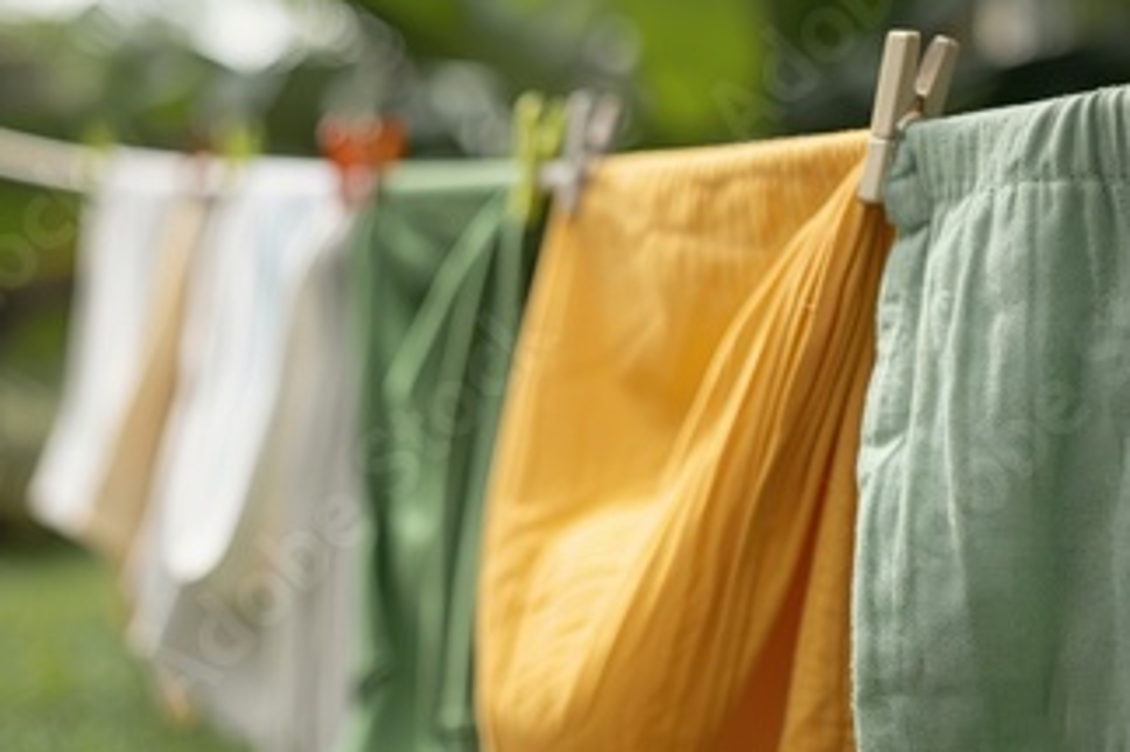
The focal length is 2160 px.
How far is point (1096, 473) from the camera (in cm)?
91.4
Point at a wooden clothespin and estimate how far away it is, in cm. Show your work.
Pixel: (904, 99)
Edges: (862, 201), (935, 36)
Size in the image = √((935 - 862)² + (201 - 36)²) = 180 px
Real size ≈ 8.2 cm
Distance from the camera = focal length · real size / size in the image = 2160 · 8.2 / 180 = 98.4 cm
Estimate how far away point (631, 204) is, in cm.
115.6
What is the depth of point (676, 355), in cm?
112.2
